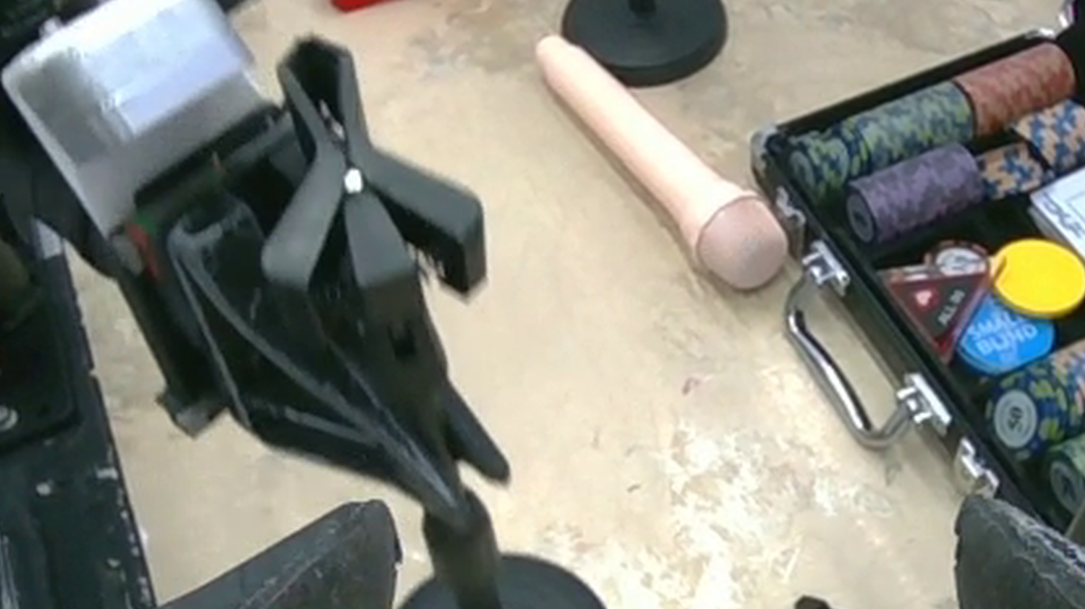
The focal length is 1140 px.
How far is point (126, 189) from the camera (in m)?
0.29
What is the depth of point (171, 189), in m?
0.29
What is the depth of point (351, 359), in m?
0.31
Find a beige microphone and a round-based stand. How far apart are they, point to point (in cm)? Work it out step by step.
Beige microphone: at (725, 220), depth ≈ 60.0 cm
Round-based stand: at (654, 45), depth ≈ 72.6 cm
Difference across the image ≈ 13.6 cm
Depth difference = 72.6 − 60.0 = 12.6 cm
Total distance = √(difference across the image² + depth difference²) = √(13.6² + 12.6²) = 18.5 cm
